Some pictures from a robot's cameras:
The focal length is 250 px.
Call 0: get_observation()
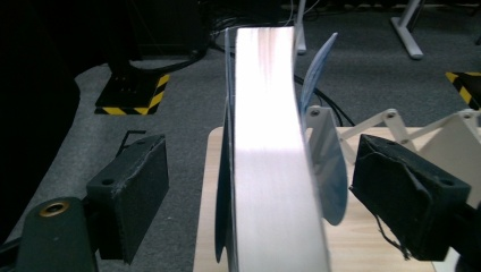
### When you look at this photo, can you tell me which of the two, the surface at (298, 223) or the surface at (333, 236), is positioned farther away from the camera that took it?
surface at (333, 236)

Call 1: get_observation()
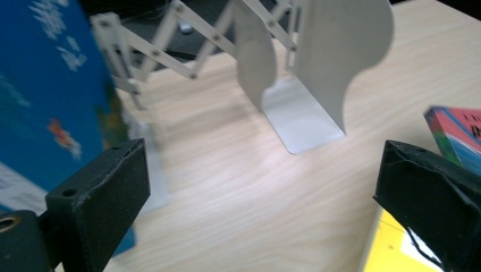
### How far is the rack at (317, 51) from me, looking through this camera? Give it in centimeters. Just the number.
33.3

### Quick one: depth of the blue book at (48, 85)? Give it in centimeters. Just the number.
16.9

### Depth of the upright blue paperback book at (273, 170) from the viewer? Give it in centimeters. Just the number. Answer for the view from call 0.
10.4

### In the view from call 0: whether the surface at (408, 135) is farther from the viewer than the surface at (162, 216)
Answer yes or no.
No.

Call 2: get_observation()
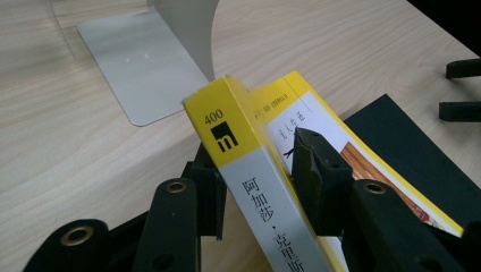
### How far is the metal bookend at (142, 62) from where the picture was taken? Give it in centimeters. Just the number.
23.7

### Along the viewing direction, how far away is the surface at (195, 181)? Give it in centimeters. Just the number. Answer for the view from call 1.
30.2

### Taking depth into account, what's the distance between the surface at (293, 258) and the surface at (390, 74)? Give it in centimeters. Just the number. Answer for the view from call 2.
33.0

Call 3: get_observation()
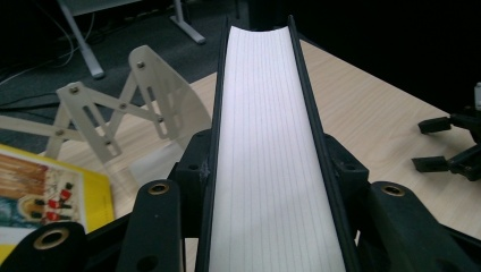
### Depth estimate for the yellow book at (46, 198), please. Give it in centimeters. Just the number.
25.4

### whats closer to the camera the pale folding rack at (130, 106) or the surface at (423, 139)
pale folding rack at (130, 106)

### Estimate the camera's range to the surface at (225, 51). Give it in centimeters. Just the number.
14.0

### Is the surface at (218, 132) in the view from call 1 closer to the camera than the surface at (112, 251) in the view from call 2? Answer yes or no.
No.

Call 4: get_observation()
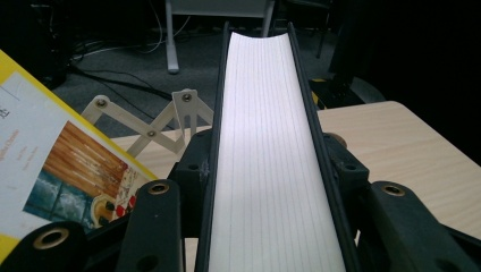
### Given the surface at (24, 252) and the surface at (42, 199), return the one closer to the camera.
surface at (24, 252)

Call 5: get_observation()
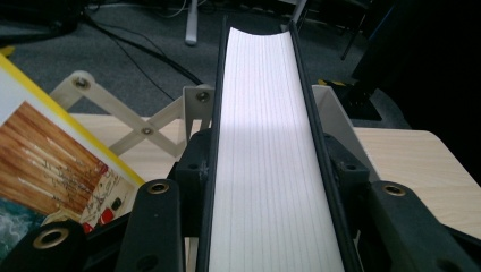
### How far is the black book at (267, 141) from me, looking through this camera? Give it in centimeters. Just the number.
8.7

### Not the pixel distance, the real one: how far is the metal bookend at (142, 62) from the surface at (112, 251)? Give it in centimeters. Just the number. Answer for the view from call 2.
21.1

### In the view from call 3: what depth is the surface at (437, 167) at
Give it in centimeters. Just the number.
34.5

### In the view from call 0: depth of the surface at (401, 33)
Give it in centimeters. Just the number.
168.7

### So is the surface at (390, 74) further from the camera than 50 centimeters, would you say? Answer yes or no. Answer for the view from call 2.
No.

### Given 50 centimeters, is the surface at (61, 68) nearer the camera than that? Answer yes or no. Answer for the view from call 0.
No.

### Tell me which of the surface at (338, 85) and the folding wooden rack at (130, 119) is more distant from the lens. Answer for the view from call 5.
surface at (338, 85)

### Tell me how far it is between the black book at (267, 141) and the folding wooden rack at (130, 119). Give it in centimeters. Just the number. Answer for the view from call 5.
13.1

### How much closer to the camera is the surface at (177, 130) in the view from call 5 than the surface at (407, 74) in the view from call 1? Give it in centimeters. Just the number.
7.8

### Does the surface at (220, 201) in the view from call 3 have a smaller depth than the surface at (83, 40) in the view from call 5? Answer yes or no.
Yes.

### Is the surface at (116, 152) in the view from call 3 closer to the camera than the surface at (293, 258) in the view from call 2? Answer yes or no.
No.

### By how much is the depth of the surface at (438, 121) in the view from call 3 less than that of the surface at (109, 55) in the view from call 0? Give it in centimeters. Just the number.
83.8

